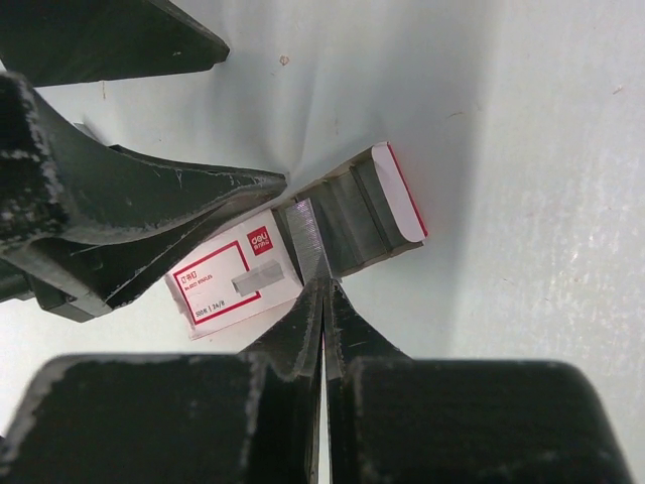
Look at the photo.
Q: whether the point at x=349, y=153 is farther from the viewer than the point at x=158, y=339
A: no
Q: whether the point at x=87, y=295 is farther from the viewer than the point at x=135, y=120
A: no
Q: whether the point at x=619, y=386 is farther from the viewer than the point at x=588, y=429
A: yes
